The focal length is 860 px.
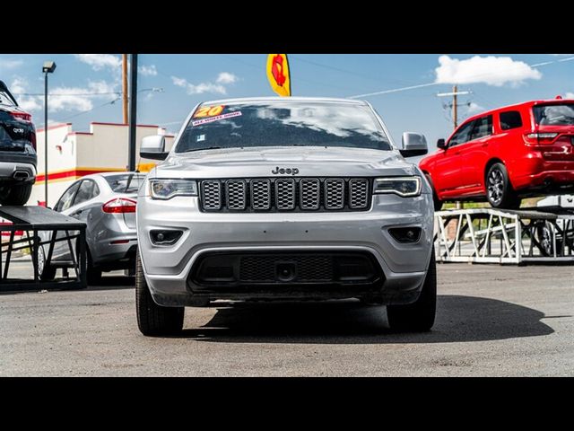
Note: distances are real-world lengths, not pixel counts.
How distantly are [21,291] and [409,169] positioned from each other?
6.29 m

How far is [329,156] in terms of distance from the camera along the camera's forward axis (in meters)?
6.08

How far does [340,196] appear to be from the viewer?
580 cm

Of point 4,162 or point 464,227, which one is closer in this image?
point 4,162

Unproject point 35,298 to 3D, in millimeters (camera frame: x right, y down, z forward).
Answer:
(-2810, 927, 9609)

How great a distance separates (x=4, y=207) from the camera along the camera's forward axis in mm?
10695

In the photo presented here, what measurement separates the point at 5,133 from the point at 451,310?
567 cm

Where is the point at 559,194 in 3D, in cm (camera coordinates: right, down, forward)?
(434, -34, 1372)

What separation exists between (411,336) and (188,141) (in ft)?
7.71

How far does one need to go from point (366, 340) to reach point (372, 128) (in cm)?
188

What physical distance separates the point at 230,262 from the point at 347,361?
1.05 metres

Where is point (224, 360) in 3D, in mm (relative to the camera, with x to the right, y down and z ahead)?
(-383, 890, 5285)

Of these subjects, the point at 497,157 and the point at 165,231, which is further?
the point at 497,157

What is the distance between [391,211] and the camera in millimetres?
5797

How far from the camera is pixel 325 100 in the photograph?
7.44m

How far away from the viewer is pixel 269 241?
564 cm

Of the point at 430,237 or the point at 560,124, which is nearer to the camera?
the point at 430,237

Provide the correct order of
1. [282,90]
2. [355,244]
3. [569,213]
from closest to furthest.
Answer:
[355,244] → [569,213] → [282,90]

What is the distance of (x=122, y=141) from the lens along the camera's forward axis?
4622 cm

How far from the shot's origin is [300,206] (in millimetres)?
5766

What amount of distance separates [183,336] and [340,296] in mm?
1296

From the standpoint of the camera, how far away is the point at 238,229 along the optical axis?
562cm

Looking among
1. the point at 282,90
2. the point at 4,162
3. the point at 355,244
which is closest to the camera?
the point at 355,244
